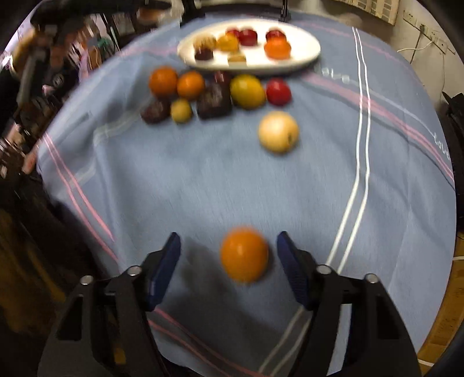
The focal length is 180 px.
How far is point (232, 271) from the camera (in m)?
0.111
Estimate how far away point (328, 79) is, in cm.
20.1
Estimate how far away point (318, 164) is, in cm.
15.4
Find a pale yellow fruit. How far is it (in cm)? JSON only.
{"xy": [278, 132], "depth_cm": 14.5}
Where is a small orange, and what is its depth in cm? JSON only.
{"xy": [244, 254], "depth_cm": 10.9}
